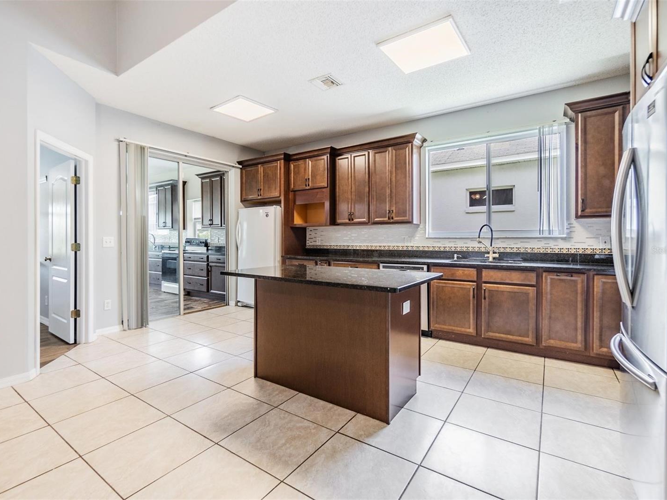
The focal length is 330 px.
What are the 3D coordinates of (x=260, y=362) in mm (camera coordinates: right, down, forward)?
(-610, 931, 2668)

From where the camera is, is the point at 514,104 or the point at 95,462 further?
the point at 514,104

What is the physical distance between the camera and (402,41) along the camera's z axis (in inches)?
106

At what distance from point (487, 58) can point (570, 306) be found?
2.38 meters

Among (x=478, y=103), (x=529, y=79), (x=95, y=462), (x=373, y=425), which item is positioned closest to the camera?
(x=95, y=462)

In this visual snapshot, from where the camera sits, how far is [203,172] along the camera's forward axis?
6.42m

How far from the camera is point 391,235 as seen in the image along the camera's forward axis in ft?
15.7

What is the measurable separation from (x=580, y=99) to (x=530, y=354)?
2.71m

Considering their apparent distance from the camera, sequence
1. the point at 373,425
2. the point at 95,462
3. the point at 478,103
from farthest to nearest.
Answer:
the point at 478,103 > the point at 373,425 > the point at 95,462

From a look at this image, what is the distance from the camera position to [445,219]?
440 cm

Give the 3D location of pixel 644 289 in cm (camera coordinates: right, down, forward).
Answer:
(119, 15, 132)

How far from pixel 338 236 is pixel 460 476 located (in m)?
4.00

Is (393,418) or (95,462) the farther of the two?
(393,418)

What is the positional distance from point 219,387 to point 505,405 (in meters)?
2.07

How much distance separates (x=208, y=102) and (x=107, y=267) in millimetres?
2353

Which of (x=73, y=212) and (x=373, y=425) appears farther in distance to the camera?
(x=73, y=212)

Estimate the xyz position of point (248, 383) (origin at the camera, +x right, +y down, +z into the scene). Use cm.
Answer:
(-69, 106, 256)

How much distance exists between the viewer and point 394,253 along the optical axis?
15.5ft

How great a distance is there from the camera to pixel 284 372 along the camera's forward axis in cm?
252

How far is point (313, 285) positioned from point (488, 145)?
3.17 meters

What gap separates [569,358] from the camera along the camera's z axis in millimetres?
3155

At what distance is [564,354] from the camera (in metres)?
3.17

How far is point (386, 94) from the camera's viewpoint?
12.1 feet
